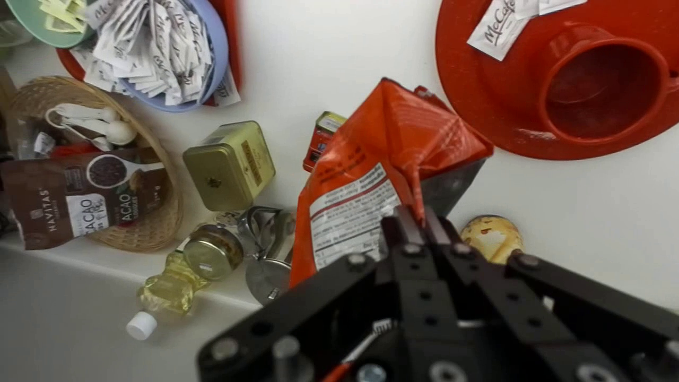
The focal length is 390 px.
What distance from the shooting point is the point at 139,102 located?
566mm

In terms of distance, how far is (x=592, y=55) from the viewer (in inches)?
15.03

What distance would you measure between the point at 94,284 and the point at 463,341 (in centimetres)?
68.8

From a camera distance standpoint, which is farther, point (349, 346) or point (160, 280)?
point (160, 280)

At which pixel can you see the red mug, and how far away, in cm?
(605,95), 39.1 cm

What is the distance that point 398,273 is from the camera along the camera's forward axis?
115mm

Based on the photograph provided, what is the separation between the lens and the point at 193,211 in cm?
63.5

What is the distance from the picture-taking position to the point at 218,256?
0.519 m

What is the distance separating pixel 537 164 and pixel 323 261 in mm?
382

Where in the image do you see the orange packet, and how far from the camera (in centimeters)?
(348, 203), 18.0 centimeters

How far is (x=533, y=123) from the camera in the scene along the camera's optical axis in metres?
0.426

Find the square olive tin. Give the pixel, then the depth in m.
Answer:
[231, 165], 0.465 m

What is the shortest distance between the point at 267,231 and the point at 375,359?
45.5cm

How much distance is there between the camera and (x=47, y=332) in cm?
54.7

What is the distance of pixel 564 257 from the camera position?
1.697 feet

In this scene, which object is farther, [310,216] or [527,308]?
[310,216]

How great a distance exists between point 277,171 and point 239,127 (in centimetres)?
8.6

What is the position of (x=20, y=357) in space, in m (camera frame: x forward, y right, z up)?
(0.516, -0.422, -0.221)

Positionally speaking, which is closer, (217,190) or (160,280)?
(217,190)

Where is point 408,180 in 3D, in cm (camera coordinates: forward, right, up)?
(15.8, 2.8, 0.4)
